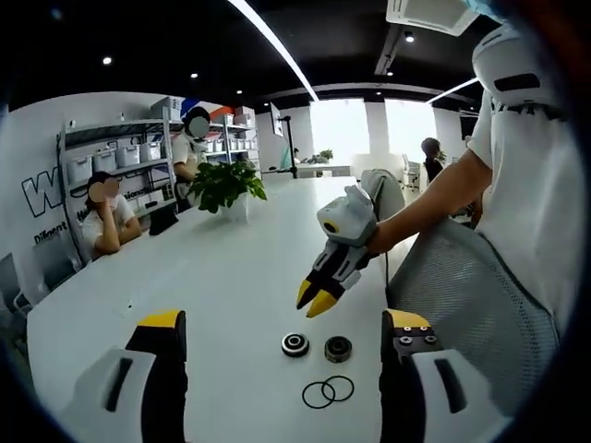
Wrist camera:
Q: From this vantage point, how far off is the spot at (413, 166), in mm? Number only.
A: 4270
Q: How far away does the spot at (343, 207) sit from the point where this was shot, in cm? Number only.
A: 26.5
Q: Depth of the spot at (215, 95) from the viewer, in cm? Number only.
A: 349.7
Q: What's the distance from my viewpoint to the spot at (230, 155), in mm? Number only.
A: 3505
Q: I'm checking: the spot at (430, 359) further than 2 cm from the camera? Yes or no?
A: Yes
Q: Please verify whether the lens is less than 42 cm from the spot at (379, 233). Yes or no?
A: Yes
